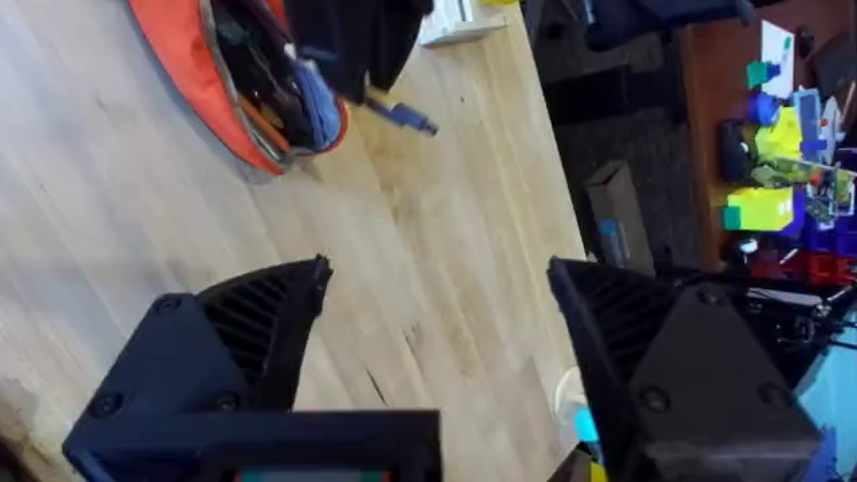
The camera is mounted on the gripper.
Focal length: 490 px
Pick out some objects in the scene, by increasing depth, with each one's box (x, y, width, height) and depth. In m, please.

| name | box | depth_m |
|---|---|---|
| orange pencil case | [130, 0, 218, 175] | 0.418 |
| white paper | [761, 20, 34, 79] | 1.552 |
| cardboard box | [585, 161, 70, 115] | 2.287 |

